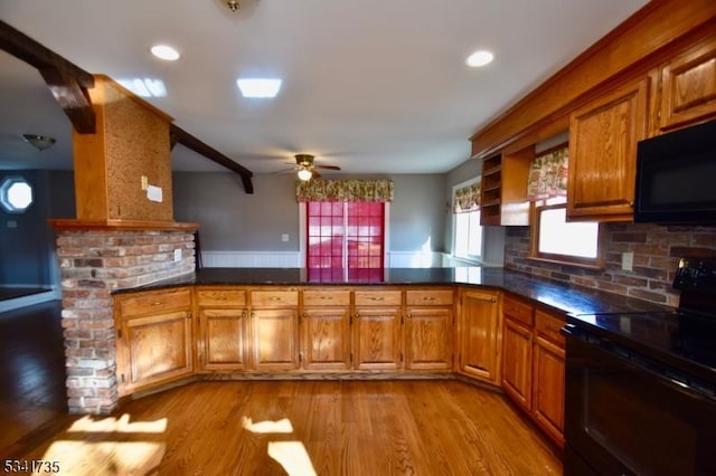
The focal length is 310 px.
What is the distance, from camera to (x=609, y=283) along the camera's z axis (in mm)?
2096

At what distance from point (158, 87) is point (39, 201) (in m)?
5.52

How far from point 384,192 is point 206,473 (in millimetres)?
4629

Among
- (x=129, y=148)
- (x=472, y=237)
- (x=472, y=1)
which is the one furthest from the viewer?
(x=472, y=237)

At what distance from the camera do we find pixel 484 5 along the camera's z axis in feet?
4.50

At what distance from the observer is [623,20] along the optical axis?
1491 millimetres

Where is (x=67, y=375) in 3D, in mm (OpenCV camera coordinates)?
(-2092, 996, 2209)

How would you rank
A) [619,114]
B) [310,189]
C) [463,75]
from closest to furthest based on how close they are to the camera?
[619,114] < [463,75] < [310,189]

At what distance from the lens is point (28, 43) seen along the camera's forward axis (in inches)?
64.3

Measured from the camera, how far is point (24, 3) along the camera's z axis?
54.4 inches

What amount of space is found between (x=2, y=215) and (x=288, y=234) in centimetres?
520

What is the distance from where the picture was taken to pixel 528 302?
2.09 meters

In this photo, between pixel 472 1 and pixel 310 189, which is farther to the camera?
pixel 310 189

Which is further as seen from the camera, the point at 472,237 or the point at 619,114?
the point at 472,237

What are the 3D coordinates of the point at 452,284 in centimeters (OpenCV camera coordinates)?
(81, 40, 264)

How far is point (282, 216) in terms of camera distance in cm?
570

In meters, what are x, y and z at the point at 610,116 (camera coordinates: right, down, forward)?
(1.40, -0.67, 1.70)

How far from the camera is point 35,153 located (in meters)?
4.35

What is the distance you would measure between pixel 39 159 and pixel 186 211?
6.87ft

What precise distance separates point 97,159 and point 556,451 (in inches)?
141

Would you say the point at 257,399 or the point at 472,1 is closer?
the point at 472,1

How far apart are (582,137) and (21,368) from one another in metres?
5.03

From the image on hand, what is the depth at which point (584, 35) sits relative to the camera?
1.61 metres
